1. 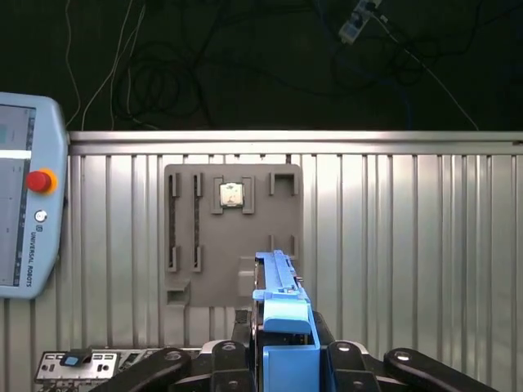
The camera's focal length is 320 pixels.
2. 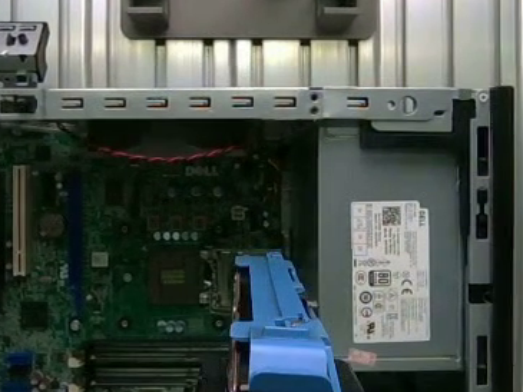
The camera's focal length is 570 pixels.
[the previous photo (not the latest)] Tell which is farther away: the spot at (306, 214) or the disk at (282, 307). the spot at (306, 214)
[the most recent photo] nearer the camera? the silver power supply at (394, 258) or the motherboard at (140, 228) the silver power supply
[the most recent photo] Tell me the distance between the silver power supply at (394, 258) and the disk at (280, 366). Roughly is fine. 20 centimeters
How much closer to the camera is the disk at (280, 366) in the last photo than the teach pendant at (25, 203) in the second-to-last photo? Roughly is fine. 34 centimeters
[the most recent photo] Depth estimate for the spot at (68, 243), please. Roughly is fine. 45 centimeters
